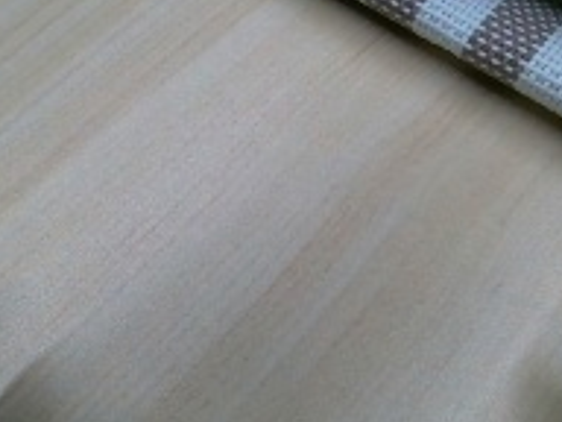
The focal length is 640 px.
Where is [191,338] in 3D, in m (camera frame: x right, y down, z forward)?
(-0.015, 0.021, 0.102)

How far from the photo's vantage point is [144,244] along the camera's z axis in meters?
0.111

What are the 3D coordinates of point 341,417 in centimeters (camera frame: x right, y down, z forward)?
(0.9, 3.2, 9.7)

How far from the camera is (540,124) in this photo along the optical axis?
13.0 centimetres

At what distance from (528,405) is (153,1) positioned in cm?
11.0

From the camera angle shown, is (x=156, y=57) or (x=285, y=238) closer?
(x=285, y=238)

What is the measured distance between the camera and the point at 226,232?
0.370 feet

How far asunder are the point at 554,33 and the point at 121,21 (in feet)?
0.284

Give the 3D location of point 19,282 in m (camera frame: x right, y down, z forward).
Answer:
(-0.045, 0.012, 0.105)

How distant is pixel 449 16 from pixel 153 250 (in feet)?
0.238

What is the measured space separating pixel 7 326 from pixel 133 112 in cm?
4.8

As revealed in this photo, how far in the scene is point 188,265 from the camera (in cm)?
10.9

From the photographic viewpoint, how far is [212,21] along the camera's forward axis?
0.456 ft

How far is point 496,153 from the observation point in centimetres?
12.5

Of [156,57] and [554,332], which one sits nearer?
[554,332]

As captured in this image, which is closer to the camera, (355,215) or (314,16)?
(355,215)

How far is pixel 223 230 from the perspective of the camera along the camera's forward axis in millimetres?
113

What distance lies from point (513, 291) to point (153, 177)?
6.7cm

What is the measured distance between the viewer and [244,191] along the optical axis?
117 mm

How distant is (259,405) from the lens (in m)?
0.097
